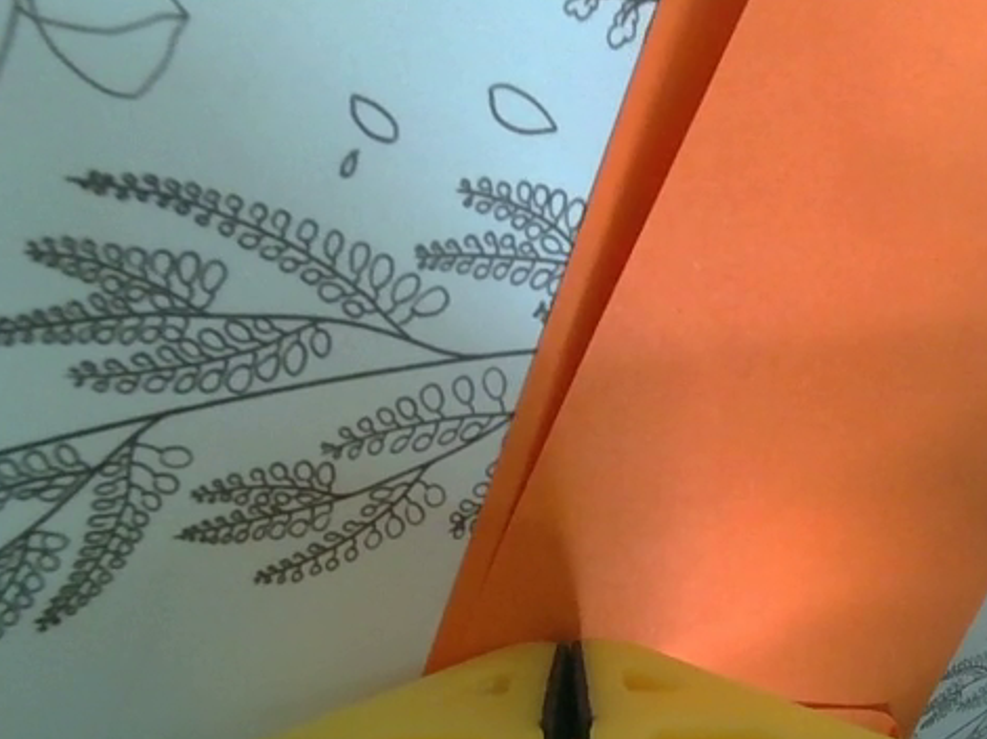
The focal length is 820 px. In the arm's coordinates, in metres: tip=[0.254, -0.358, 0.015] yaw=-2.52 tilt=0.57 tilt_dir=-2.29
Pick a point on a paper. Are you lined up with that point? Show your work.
Paper: at (838, 332)
Where the gripper would land: (563, 669)
Error right in the picture ≈ 0.040 m
Error up in the picture ≈ 0.034 m
Picture right, in the arm's axes = (cos(yaw), sin(yaw)) = (cos(-2.52), sin(-2.52)) = (-0.813, -0.582)
Picture up, in the arm's axes = (-sin(yaw), cos(yaw)) = (0.582, -0.813)
Move = error right * picture right + error up * picture up = 0.040 * (-0.813, -0.582) + 0.034 * (0.582, -0.813) = (-0.013, -0.051) m
Target = tip + move = (0.254, -0.358) + (-0.013, -0.051) = (0.241, -0.409) m
Distance to move = sqrt((-0.013)^2 + (-0.051)^2) = 0.053 m
Lined up (within 0.02 m)? 0.053 >= 0.02, so no
